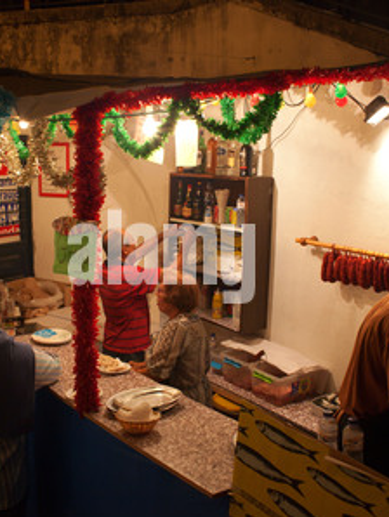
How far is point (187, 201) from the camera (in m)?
6.066
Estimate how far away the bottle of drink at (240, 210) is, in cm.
541.0
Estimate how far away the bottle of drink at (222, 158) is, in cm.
565.2
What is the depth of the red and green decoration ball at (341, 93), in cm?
436.7
